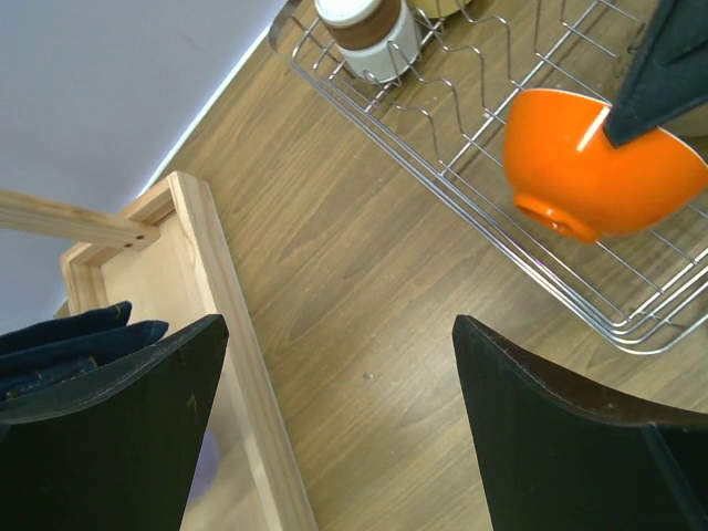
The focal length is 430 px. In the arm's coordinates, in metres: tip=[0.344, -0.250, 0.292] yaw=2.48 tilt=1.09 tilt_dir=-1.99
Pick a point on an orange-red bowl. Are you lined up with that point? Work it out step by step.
Orange-red bowl: at (589, 188)
Spot straight below the gripper: (475, 333)
Offset right in the image ≈ 0.089 m
Offset up in the image ≈ 0.072 m
Image right, in the arm's axes = (cos(yaw), sin(yaw)) = (cos(2.48), sin(2.48)) = (-0.789, 0.614)
Image up, in the arm's axes = (-sin(yaw), cos(yaw)) = (-0.614, -0.789)
Move = offset right · image right + offset up · image up = 0.089 · (-0.789, 0.614) + 0.072 · (-0.614, -0.789) = (-0.114, -0.002) m
Target = tip + move = (0.344, -0.250) + (-0.114, -0.002) = (0.230, -0.252) m
Length of the move = √((-0.114)² + (-0.002)²) = 0.114 m
Lined up (within 0.02 m)? 0.114 ≥ 0.02, so no
